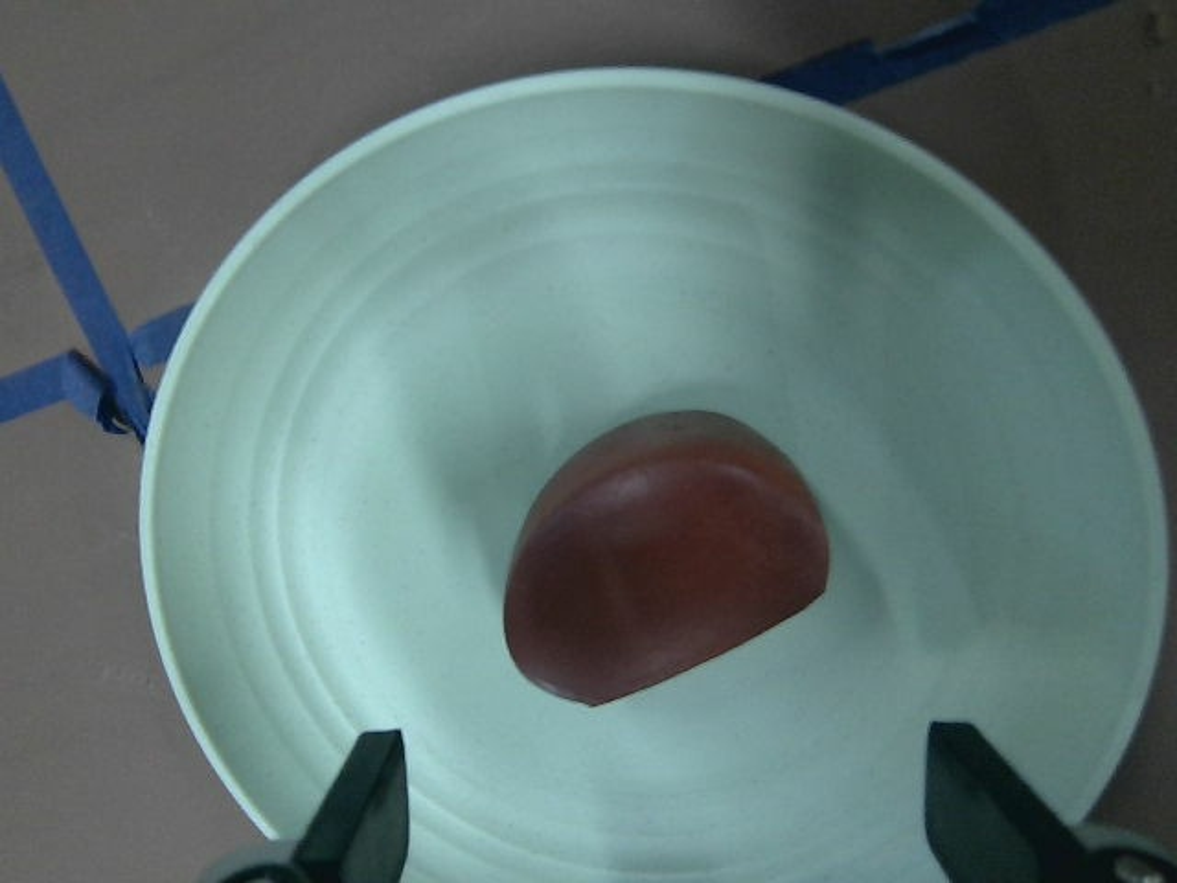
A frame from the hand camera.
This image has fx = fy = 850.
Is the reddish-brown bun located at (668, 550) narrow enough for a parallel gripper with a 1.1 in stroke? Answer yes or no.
No.

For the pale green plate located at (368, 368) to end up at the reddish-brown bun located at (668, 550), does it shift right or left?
Right.

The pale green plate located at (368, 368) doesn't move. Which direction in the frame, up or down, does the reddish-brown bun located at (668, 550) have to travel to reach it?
Up.

